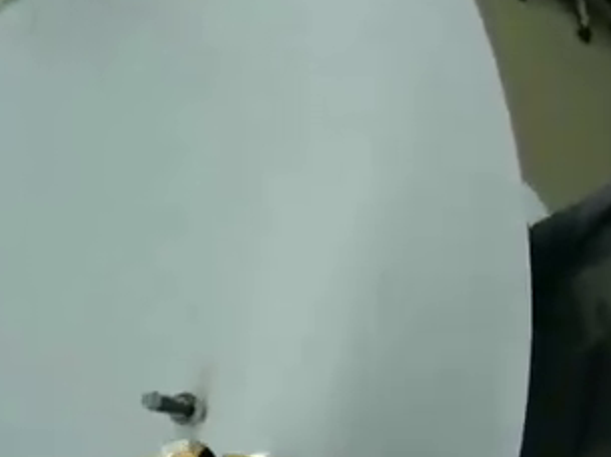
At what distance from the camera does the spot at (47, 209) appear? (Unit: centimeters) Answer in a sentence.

The distance from the camera to the spot at (47, 209) is 29.8 centimeters.

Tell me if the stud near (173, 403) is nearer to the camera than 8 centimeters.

No.

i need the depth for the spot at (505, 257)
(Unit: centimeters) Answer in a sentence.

From where the picture was taken, the spot at (505, 257) is about 26.0 centimeters away.

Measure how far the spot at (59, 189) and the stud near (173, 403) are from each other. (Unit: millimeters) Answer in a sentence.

The stud near (173, 403) lies at a distance from the spot at (59, 189) of about 218 millimeters.

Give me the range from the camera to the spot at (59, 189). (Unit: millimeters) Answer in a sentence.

The spot at (59, 189) has a depth from the camera of 307 millimeters.

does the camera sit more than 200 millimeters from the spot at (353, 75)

Yes.

